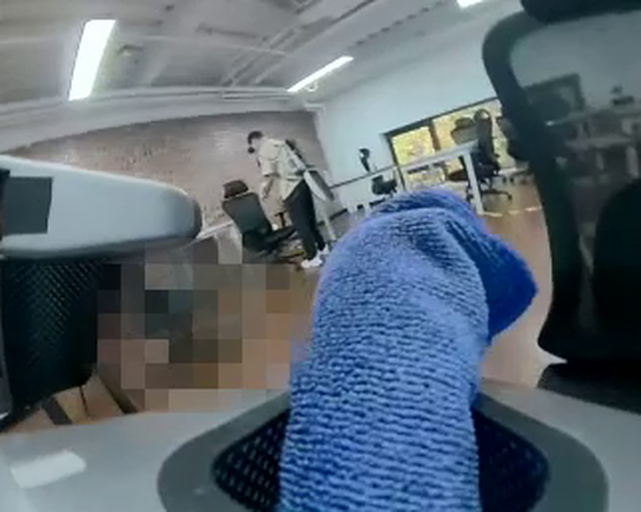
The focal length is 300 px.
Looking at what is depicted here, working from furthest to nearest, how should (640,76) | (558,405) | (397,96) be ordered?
(397,96) → (640,76) → (558,405)

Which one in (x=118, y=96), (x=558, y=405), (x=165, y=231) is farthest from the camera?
(x=118, y=96)

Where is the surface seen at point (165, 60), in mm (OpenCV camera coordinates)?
(-1737, -2011, 2742)

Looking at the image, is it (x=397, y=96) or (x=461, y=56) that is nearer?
(x=461, y=56)

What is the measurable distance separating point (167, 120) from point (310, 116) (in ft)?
9.679

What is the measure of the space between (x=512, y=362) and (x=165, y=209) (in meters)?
1.248

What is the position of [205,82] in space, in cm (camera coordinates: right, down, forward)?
(-173.0, -241.8, 387.0)

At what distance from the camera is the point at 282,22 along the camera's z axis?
126.45 inches

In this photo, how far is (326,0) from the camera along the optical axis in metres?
2.425

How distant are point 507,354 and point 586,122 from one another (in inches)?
40.60

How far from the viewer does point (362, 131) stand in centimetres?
522.0

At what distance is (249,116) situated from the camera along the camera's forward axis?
471.4 cm

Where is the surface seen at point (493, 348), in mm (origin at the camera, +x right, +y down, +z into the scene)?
(701, 403, 1096)

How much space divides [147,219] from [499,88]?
1.539 feet

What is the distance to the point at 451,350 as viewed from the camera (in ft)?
0.214

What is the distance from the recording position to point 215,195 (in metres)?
4.228

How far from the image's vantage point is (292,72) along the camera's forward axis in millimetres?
4474

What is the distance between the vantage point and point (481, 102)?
3805mm

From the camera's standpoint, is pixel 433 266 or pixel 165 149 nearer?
pixel 433 266

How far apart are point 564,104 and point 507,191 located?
354.8cm

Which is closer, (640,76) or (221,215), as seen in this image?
(640,76)

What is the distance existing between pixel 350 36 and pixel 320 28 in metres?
1.181

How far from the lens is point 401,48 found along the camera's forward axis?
3.884m
